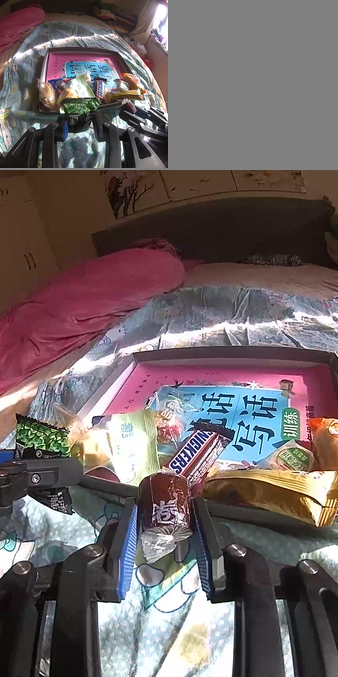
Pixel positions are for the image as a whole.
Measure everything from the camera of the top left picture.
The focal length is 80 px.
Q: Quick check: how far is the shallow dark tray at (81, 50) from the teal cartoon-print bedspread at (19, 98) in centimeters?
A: 27.1 cm
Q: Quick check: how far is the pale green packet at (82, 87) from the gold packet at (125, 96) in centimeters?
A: 11.0 cm
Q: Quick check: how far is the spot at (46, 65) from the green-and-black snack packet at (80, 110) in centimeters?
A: 20.5 cm
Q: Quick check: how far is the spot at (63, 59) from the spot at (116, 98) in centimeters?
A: 21.0 cm
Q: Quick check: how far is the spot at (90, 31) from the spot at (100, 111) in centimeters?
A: 49.2 cm
